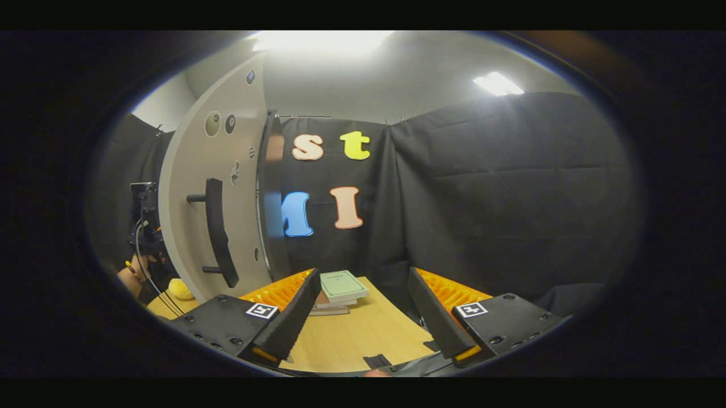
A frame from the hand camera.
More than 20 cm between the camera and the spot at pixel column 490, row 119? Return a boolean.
True
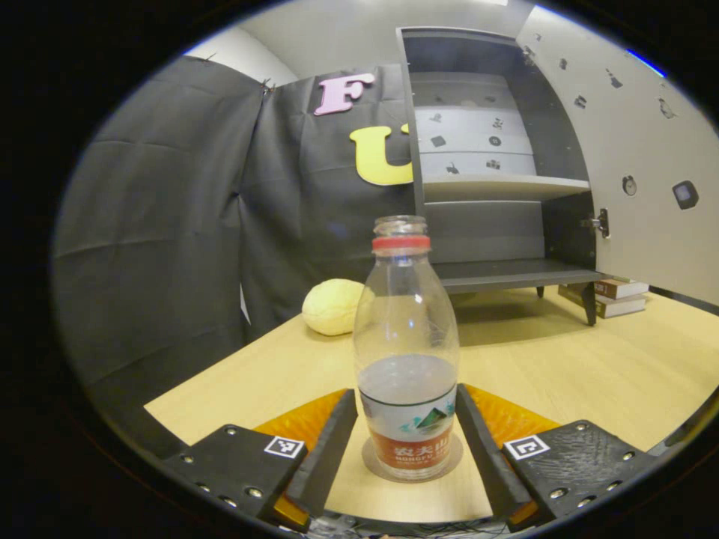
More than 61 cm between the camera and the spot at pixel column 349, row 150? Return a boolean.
True
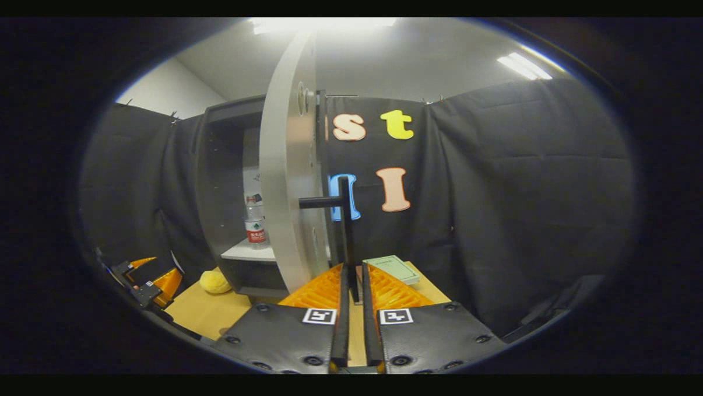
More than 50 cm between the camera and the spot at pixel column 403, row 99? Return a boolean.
True
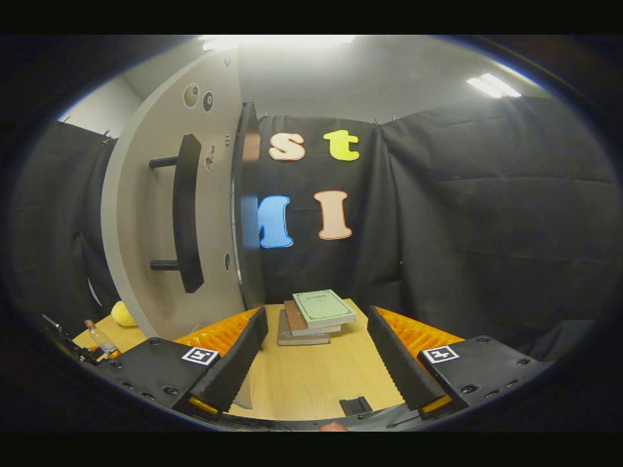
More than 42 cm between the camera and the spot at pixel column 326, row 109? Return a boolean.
True
